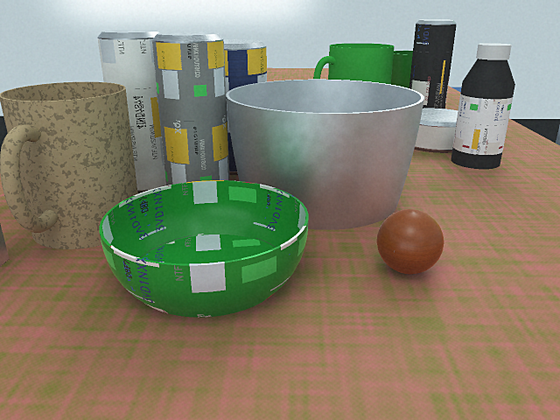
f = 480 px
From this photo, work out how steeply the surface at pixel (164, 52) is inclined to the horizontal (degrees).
90°
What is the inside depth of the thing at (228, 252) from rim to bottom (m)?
0.036 m
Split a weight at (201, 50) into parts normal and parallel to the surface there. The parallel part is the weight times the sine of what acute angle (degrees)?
90°
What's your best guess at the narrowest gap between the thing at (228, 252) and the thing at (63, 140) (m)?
0.025 m
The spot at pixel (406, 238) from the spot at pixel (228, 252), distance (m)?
0.115 m
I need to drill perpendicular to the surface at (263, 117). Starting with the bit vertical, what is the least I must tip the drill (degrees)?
88°
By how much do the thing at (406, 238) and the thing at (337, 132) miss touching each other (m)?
0.042 m
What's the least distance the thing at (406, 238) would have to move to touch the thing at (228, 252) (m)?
0.044 m
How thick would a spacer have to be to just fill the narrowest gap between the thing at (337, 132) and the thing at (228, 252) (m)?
0.017 m
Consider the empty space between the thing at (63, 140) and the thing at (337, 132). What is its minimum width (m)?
0.073 m
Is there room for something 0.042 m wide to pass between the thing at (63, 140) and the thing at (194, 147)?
No
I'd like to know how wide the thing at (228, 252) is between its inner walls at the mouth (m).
0.117 m
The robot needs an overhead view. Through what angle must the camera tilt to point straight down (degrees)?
67°
